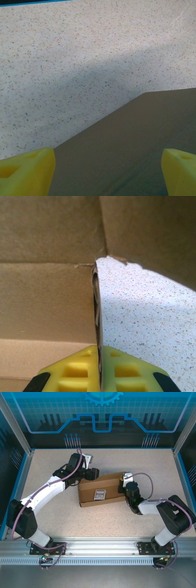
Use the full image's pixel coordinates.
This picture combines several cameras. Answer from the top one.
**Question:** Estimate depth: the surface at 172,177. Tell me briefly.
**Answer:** Approximately 77mm.

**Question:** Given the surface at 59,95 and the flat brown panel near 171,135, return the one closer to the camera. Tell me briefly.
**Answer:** The flat brown panel near 171,135, by the look of it.

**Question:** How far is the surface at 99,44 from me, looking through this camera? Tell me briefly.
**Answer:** The depth is 385mm.

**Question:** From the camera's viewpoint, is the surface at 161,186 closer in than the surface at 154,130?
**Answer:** yes

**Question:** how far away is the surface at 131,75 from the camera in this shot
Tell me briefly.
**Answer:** About 370mm.

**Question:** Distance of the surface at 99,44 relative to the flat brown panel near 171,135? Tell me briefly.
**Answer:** About 302mm, straight-line.

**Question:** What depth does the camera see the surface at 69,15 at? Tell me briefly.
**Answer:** 401mm.

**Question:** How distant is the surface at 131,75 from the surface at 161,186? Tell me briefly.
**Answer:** It comes to 297mm.

